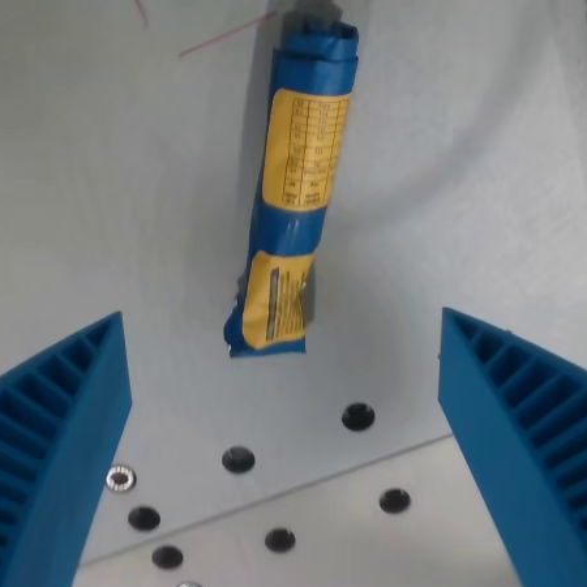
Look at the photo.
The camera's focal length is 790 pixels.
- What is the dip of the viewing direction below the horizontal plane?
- 66 degrees
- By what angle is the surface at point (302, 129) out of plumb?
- 72 degrees
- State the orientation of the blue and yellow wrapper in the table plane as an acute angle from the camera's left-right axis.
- 82 degrees
